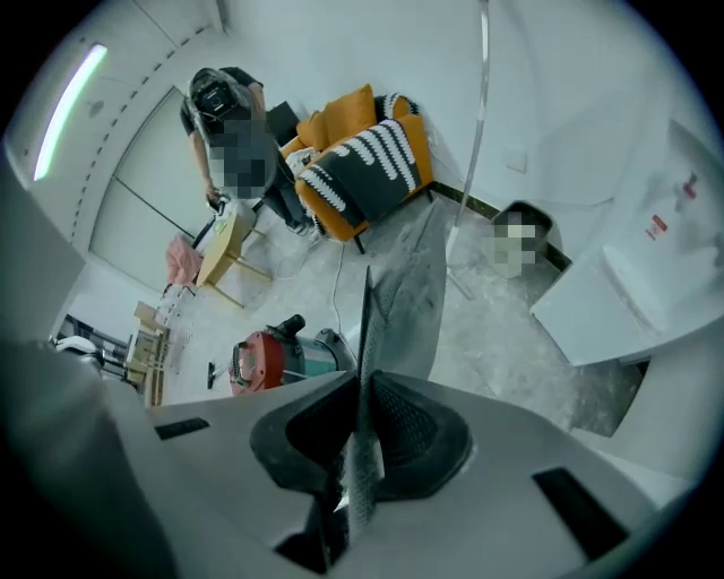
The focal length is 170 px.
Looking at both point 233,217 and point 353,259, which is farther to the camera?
point 233,217

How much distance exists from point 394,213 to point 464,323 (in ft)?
2.724

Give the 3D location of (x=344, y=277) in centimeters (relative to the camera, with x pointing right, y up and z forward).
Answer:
(-11.0, 7.7, 101.7)

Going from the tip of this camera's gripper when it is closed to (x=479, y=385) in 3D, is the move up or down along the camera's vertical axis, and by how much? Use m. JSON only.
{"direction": "down", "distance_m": 0.299}

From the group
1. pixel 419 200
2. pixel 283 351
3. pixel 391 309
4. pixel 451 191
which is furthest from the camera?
pixel 419 200

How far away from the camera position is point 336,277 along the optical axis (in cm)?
104.3

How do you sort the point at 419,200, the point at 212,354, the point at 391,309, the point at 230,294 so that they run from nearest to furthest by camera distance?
the point at 391,309
the point at 419,200
the point at 212,354
the point at 230,294

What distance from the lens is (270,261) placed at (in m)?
1.494

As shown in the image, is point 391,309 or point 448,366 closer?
point 391,309

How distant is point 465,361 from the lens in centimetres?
57.4

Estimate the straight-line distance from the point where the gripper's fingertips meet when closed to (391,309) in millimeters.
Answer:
49

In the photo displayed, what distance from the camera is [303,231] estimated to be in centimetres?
143.7

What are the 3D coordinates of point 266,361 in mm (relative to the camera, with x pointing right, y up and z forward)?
(-268, -197, 419)

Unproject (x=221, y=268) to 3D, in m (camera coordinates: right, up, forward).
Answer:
(-1.063, 0.165, 1.064)

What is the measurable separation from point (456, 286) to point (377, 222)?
2.251 feet

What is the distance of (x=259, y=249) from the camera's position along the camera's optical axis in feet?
5.745

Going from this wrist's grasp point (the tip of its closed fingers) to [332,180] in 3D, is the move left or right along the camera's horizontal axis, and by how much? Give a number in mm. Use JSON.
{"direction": "left", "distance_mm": 119}

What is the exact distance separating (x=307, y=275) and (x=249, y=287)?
2.542 feet

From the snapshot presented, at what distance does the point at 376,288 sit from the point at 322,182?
0.694 metres

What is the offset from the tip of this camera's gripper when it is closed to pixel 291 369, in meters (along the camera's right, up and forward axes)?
(-0.205, -0.181, 0.354)

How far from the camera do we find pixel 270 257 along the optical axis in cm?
153.8

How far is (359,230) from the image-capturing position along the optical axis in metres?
0.883

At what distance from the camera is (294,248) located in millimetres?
1408

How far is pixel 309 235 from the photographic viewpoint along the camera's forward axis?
1395 mm

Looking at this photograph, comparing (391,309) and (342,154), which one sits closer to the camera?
(391,309)

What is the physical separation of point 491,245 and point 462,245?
18.4 cm

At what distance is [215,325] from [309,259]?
1411mm
